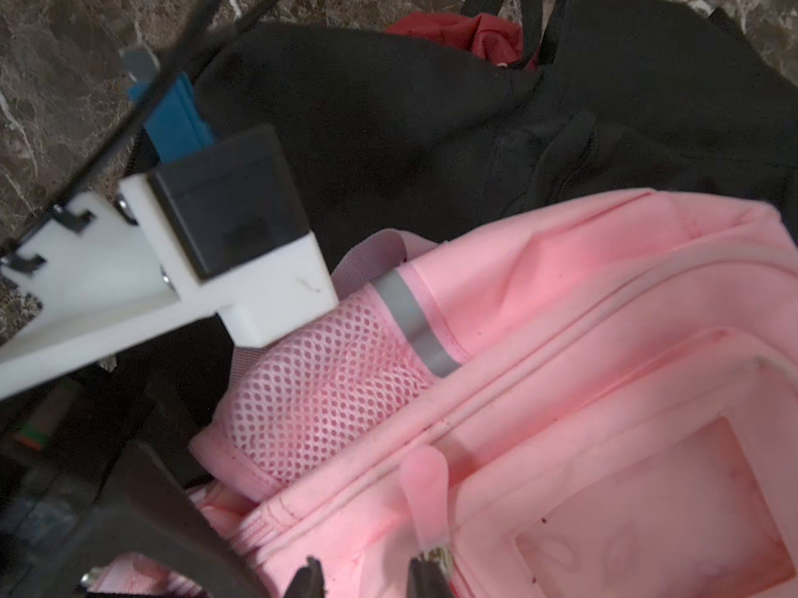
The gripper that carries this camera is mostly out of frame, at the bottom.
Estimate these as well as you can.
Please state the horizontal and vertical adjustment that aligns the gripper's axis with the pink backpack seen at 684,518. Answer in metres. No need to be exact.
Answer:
Shift 0.11 m right and 0.03 m down.
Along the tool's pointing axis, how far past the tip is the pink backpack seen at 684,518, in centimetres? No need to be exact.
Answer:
4 cm more.
